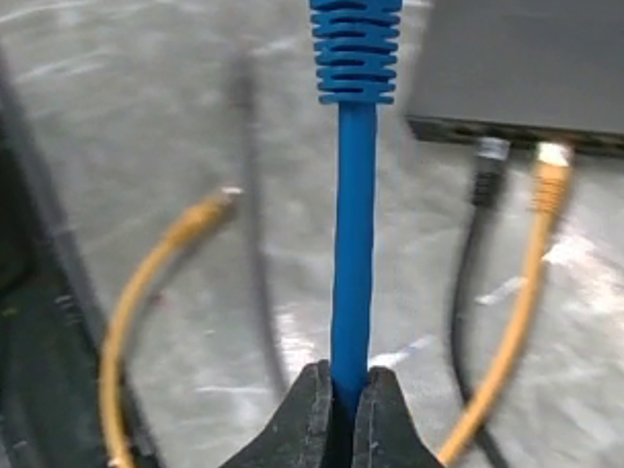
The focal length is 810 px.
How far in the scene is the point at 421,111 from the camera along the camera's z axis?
0.369 metres

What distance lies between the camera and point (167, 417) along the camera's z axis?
0.391 metres

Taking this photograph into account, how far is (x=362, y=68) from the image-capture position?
123 millimetres

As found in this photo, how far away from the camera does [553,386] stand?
0.329 m

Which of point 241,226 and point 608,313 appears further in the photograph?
point 241,226

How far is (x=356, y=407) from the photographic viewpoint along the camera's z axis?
4.76 inches

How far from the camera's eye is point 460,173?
378 millimetres

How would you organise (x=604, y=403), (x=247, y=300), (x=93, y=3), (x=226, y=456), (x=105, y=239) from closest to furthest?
1. (x=604, y=403)
2. (x=226, y=456)
3. (x=247, y=300)
4. (x=105, y=239)
5. (x=93, y=3)

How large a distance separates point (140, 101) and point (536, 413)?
0.277 metres

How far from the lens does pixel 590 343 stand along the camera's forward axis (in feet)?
1.082

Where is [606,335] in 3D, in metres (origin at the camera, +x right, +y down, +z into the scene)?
(0.124, 0.043, 0.328)

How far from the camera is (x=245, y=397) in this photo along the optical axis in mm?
379

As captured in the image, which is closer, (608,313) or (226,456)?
(608,313)

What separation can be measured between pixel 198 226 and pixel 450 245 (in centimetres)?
12.7

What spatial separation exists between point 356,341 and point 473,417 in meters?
0.213

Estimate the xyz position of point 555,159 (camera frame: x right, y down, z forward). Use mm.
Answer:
(106, -33, 347)

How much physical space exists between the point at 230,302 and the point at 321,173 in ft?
0.256

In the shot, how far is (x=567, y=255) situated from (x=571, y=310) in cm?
2.5

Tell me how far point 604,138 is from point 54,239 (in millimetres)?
291

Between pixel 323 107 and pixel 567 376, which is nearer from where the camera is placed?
pixel 567 376

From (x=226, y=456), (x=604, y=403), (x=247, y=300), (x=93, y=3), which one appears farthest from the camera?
(x=93, y=3)

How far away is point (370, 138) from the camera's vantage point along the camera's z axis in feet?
0.412

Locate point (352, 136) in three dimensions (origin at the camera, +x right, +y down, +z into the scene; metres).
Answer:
(0.006, -0.015, 0.125)
